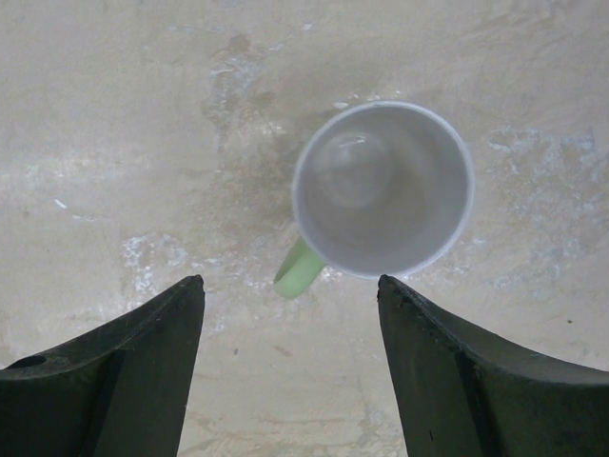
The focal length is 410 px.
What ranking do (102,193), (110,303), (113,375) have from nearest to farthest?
1. (113,375)
2. (102,193)
3. (110,303)

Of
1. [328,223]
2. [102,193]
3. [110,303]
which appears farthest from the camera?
[110,303]

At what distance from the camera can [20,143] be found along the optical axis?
0.898ft

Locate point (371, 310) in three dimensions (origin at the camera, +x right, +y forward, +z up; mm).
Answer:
(50, 312, -62)

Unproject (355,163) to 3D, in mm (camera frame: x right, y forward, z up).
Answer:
(34, 278, 43)

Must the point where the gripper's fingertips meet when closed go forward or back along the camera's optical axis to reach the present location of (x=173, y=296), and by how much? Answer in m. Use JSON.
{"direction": "back", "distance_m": 0.031}

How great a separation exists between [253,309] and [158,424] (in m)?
0.21

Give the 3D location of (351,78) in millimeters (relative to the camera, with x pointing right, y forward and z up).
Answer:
(30, 269, 97)

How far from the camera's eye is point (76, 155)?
0.28 m

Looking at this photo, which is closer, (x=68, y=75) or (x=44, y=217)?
(x=68, y=75)

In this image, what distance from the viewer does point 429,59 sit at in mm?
268

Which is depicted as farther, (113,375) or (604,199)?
(604,199)

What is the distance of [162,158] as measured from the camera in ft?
0.92

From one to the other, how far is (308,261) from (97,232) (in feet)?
0.57

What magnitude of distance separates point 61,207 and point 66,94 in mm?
77

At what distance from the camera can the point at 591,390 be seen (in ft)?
0.14

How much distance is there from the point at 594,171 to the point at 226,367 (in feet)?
0.99

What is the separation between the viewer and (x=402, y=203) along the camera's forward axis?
25.8 cm

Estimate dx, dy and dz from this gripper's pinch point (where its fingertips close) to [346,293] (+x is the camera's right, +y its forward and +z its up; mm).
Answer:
(37, 160, -20)

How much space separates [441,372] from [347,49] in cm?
22.8

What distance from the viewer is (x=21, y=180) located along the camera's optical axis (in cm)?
28.0

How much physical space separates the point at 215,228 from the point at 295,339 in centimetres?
10.4

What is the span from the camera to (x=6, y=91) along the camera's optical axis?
0.870ft

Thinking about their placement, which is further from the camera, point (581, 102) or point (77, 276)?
point (77, 276)

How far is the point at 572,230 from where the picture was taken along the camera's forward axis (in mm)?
300

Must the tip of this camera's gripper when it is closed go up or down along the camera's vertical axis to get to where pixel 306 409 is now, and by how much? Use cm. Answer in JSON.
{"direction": "down", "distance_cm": 11.9}

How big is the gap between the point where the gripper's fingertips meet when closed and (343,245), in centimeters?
8.4
